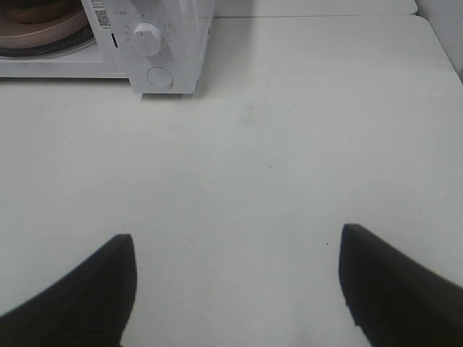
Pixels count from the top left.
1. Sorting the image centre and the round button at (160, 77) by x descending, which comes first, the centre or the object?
the centre
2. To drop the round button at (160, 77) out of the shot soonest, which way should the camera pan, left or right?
right
